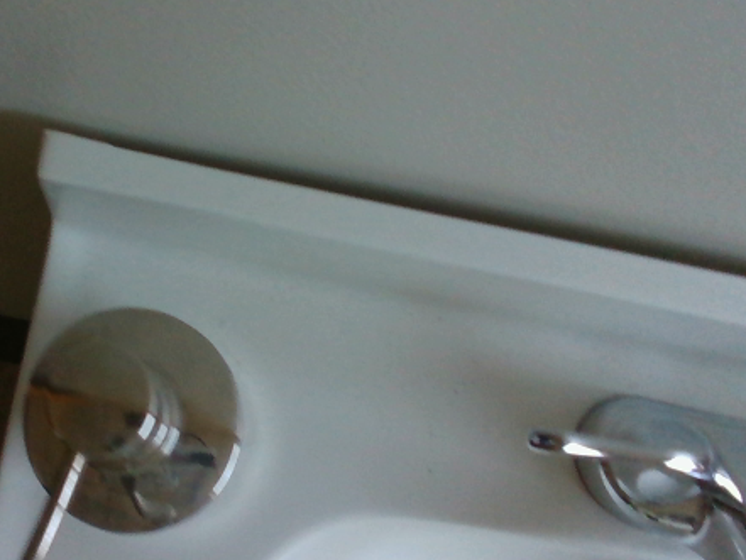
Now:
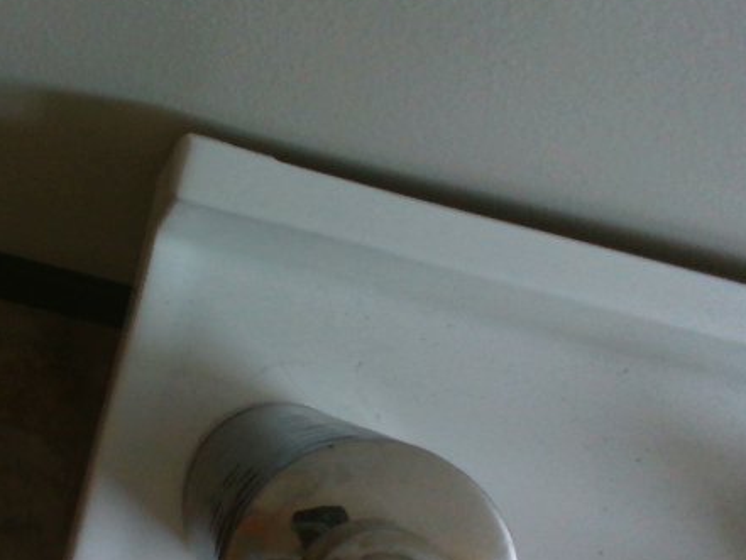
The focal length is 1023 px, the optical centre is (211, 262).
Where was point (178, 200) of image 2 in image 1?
[44, 182]
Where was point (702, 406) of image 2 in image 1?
[510, 346]
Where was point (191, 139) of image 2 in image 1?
[47, 133]
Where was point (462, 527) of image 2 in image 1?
[189, 364]
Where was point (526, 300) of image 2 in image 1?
[324, 249]
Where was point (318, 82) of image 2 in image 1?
[104, 73]
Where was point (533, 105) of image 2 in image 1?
[237, 74]
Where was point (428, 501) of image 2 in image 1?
[164, 347]
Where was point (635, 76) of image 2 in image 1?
[267, 39]
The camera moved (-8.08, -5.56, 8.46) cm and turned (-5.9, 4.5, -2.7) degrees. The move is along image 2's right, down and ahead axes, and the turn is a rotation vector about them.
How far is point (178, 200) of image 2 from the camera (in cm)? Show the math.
Same point in image 1: (44, 182)
Lens distortion: small
Corrected for the turn = (44, 182) rotated by (5.9, -4.5, 2.7) degrees = (-36, 63)
Disparity in x = -36 - 178 = -214 px
Pixels from centre = -36 - 211 = -247 px
Depth = (focal length · move right - pixels from centre · move ahead) / disparity = (1023 · (-8.08) - (-247) · 8.46) / (-214) = (-8265.84 - (-2089.62)) / (-214) = -6176.22 / (-214) = 28.9 cm
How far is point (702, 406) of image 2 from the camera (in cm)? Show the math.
Same point in image 1: (510, 346)
Lens distortion: small
Corrected for the turn = (510, 346) rotated by (5.9, -4.5, 2.7) degrees = (422, 252)
Disparity in x = 422 - 702 = -280 px
Pixels from centre = 422 - 211 = 211 px
Depth = (focal length · move right - pixels from centre · move ahead) / disparity = (1023 · (-8.08) - 211 · 8.46) / (-280) = (-8265.84 - 1785.06) / (-280) = -10050.9 / (-280) = 35.9 cm
